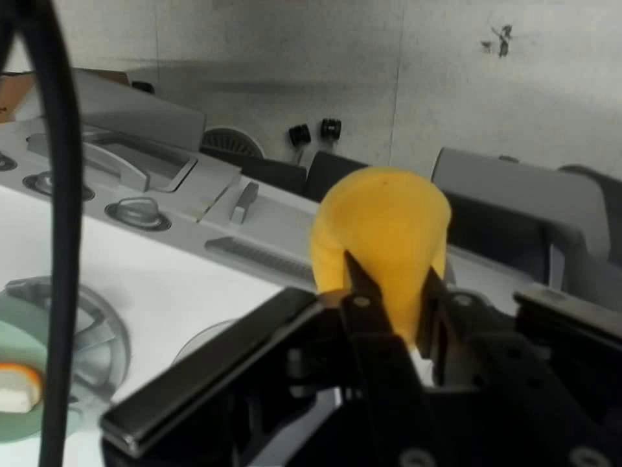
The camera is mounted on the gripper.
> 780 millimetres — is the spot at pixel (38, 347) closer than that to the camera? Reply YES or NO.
YES
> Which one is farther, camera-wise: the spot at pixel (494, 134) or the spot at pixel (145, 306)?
the spot at pixel (494, 134)
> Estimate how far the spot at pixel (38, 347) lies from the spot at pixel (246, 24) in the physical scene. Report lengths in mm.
1012 millimetres
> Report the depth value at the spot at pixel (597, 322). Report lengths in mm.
118 millimetres
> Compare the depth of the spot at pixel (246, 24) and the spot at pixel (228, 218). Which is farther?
the spot at pixel (246, 24)
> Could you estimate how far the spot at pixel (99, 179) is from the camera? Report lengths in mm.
476 millimetres
